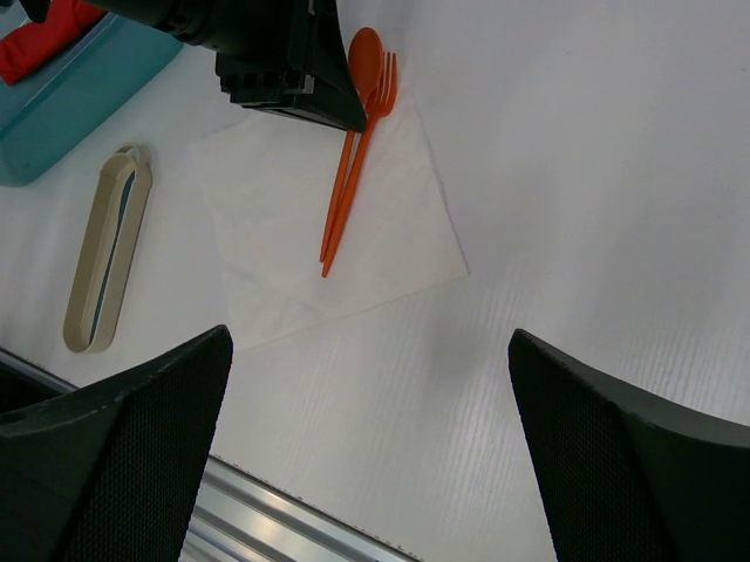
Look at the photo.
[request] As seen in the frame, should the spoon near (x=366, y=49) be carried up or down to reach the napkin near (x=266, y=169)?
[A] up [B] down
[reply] [B]
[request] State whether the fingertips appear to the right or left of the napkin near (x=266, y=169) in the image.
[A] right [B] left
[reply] [A]
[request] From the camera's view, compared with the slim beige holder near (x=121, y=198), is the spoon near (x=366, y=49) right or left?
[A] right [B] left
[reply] [A]
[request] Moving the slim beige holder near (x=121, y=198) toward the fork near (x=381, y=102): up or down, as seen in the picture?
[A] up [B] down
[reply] [A]
